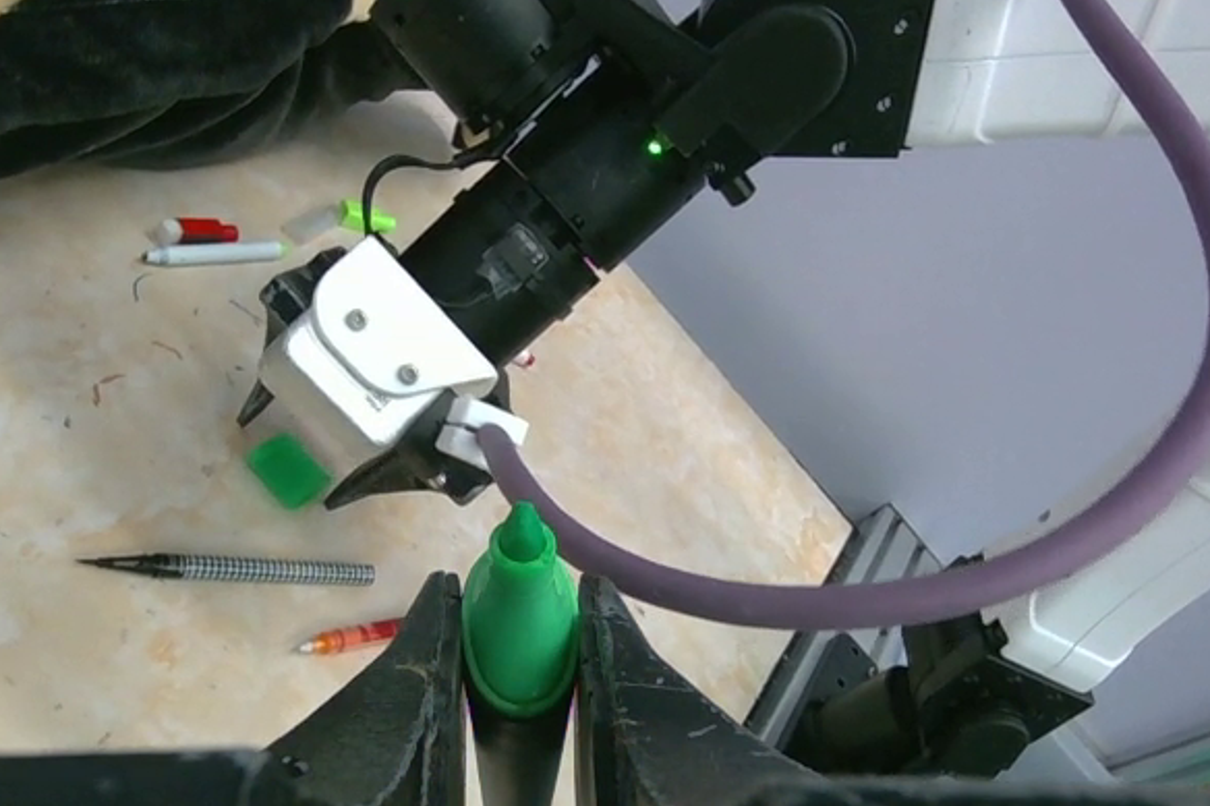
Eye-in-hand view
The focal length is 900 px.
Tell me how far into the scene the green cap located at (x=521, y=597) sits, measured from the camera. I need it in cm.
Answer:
I'd estimate 11.7 centimeters.
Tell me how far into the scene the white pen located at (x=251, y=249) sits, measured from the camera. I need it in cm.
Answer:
I'd estimate 46.5 centimeters.
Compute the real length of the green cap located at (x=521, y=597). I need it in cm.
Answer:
About 3.0 centimeters.
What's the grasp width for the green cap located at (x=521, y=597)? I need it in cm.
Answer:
I'd say 1.6 centimeters.
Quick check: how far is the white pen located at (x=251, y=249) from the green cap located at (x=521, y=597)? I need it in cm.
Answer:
Roughly 40.0 centimeters.
